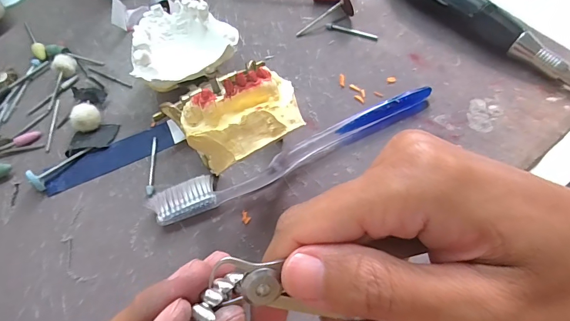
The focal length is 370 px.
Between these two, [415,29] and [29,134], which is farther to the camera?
[415,29]

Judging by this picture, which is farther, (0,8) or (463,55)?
(0,8)

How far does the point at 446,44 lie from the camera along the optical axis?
10.93 inches

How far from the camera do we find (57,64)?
0.275 meters

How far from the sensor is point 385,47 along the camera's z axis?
0.920ft

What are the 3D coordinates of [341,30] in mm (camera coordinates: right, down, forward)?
(44, -102, 290)

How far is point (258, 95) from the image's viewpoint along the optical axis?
0.170 metres

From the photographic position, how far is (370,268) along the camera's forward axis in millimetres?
108

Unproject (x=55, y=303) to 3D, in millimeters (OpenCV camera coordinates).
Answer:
(-124, 77, 201)

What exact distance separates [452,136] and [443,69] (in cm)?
5.7

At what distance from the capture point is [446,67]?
26.6 cm

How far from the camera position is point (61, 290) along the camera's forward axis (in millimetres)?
203

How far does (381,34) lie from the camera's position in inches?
11.27

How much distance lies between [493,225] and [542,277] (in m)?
0.018

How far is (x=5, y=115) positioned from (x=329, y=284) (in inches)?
10.84

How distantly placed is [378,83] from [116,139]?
185 mm

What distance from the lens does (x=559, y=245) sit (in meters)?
0.102

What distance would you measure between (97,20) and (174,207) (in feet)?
0.660

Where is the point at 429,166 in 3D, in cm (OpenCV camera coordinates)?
(4.2, 0.2, 10.8)

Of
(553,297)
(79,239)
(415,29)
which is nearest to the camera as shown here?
(553,297)

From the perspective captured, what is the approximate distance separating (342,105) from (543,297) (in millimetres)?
175

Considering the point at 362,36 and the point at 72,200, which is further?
the point at 362,36

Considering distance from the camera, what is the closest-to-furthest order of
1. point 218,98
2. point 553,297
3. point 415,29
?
point 553,297
point 218,98
point 415,29
